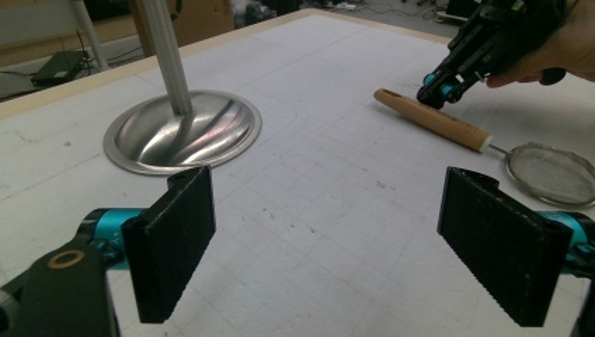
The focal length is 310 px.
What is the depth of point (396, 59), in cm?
45.6
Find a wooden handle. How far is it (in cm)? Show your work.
Pixel: (441, 122)
Edge pixels: (374, 94), (487, 144)
Size in the image = √((487 - 374)² + (144 - 94)²) = 124 px
True size ≈ 12.2 cm
Depth = focal length × true size / size in the image = 310 × 12.2 / 124 = 30.5 cm
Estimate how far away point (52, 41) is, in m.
1.919
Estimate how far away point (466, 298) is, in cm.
17.9
